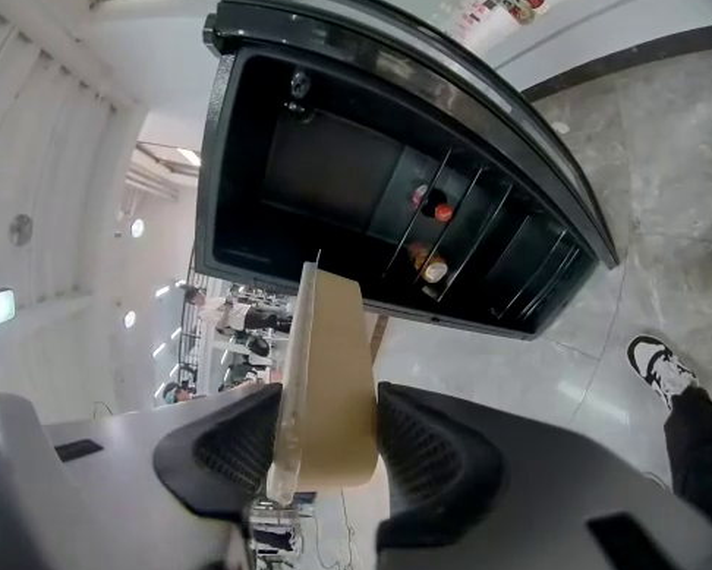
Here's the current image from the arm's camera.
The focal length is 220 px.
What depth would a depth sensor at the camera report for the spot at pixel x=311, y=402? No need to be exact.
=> 3 inches.
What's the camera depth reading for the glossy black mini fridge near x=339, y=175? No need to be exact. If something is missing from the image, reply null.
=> 24 inches.
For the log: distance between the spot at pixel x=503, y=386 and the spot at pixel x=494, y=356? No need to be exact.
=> 6 inches.
